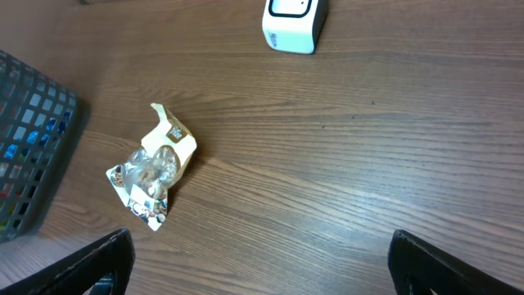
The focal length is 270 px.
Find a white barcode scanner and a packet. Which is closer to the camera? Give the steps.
White barcode scanner: pixel (293, 19), depth ~ 41.3 cm
Packet: pixel (142, 177), depth ~ 46.6 cm
Comparison: 41.3 < 46.6
Closer: white barcode scanner
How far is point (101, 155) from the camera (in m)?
0.582
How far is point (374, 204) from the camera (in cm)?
35.5
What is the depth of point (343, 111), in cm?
40.7
